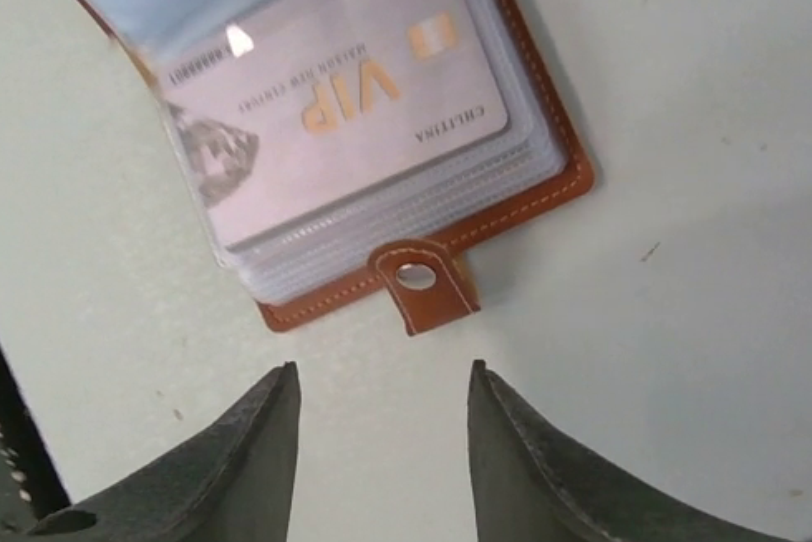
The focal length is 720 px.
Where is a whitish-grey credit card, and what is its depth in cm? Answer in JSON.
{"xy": [340, 90], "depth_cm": 18.6}
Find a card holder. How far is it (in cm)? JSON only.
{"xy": [355, 219], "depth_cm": 18.8}
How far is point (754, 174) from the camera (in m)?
0.18
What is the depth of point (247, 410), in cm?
11.6
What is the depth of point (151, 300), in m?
0.23
